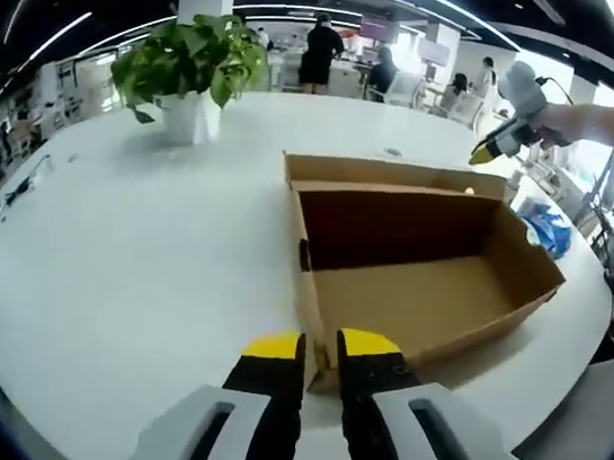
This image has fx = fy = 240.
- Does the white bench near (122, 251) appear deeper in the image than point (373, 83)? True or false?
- False
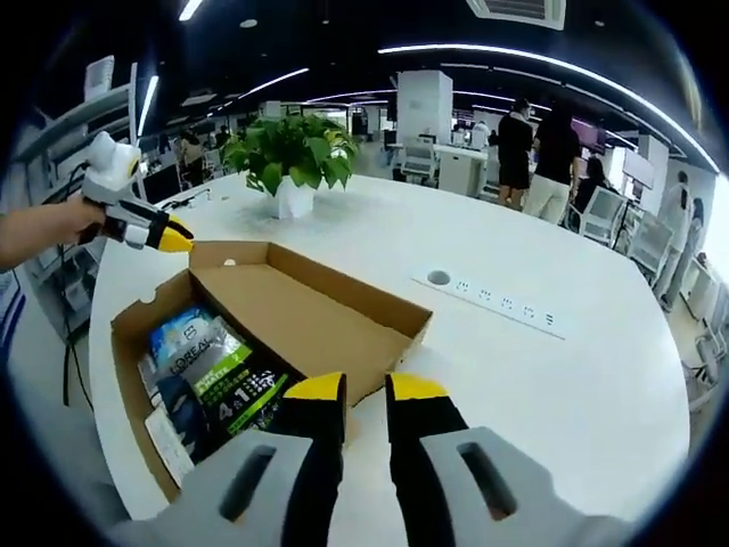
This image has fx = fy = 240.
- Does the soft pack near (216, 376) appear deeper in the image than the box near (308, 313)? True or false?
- False
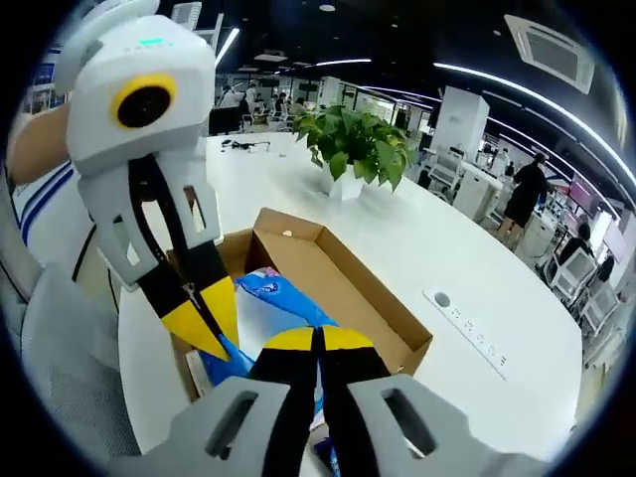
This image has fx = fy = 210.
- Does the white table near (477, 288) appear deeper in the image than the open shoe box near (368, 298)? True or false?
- True
